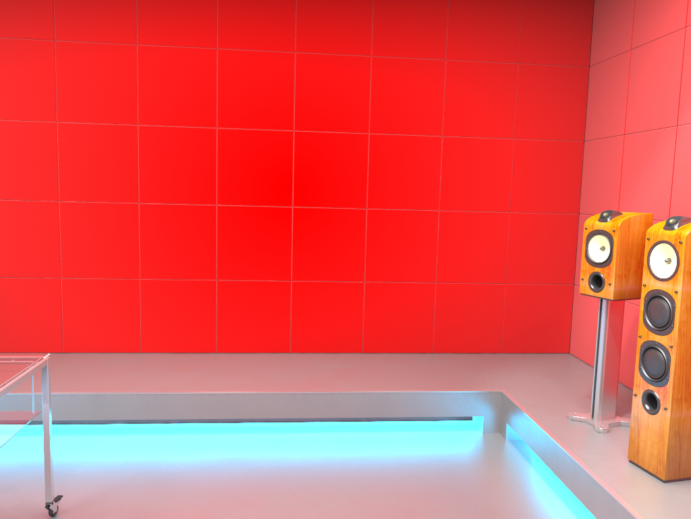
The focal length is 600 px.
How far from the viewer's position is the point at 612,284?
2792 millimetres

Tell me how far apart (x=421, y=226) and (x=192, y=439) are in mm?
1996

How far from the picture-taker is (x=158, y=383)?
3405 mm

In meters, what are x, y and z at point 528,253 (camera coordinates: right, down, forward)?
(1.28, -0.04, 4.19)

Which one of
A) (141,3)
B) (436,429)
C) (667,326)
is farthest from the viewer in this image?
(141,3)

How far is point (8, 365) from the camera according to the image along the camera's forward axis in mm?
2217

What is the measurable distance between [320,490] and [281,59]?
2.63 meters

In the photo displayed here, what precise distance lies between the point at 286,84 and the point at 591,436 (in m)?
2.73

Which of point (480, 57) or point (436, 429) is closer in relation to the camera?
point (436, 429)

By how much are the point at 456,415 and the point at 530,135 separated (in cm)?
197

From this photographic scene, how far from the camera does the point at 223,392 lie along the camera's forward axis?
3.28 meters

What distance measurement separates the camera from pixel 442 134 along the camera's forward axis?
13.2ft

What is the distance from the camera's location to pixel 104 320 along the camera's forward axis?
397 centimetres

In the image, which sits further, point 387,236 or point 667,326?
point 387,236

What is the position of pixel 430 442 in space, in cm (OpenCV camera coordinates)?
(47, 101, 330)

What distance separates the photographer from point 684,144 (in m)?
3.08

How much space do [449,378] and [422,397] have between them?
318 mm

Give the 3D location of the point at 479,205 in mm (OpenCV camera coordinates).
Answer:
(921, -369, 4116)

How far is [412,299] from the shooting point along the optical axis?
13.6 ft

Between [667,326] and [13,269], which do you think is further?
[13,269]

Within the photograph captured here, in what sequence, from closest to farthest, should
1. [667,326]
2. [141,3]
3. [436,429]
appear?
[667,326]
[436,429]
[141,3]

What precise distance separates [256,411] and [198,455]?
0.39 metres

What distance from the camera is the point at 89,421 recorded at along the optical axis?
3.43 m
